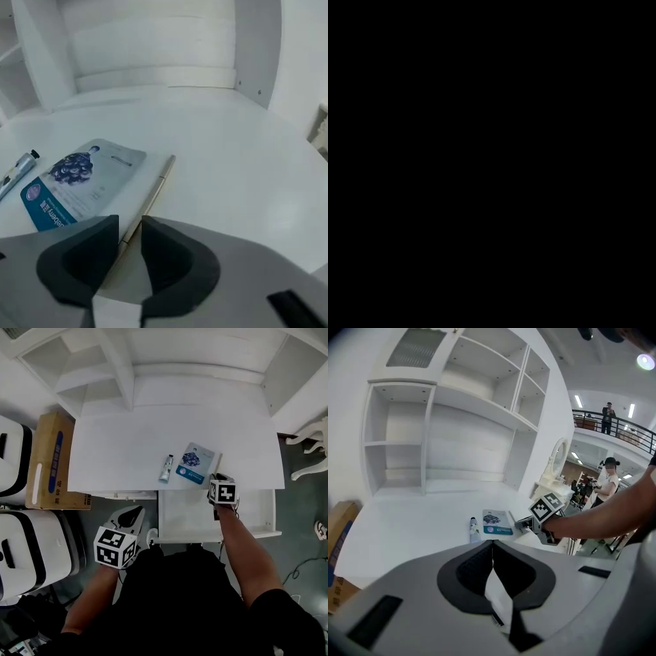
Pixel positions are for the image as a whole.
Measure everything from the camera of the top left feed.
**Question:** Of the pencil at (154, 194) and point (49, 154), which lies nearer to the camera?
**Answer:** The pencil at (154, 194)

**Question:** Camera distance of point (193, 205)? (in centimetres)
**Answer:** About 13.1 centimetres

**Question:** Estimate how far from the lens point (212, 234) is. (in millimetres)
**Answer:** About 77 millimetres

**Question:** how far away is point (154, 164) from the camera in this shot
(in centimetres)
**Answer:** About 16.8 centimetres

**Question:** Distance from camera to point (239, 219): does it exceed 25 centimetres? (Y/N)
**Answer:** N

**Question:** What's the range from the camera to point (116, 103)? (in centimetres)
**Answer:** About 33.8 centimetres

